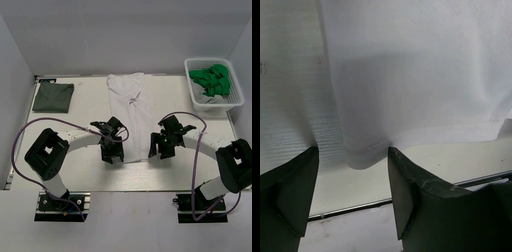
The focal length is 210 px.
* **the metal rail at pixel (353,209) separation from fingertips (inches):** 5.5
